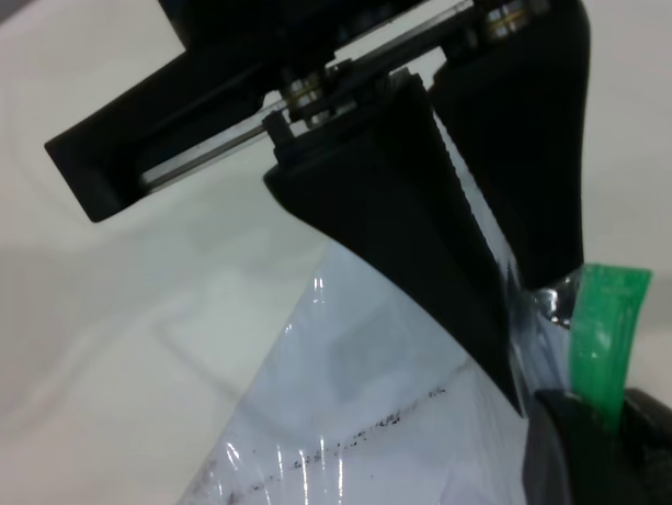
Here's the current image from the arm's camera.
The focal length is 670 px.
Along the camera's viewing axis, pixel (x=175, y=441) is 31.8 centimeters out.
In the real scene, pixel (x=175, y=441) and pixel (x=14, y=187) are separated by 21.3 centimeters, point to point.
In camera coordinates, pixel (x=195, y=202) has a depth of 37.8 centimeters.
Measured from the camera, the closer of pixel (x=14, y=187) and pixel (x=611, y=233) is pixel (x=611, y=233).
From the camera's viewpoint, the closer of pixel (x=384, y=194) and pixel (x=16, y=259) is pixel (x=384, y=194).
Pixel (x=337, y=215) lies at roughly 13.7 centimeters from the camera.
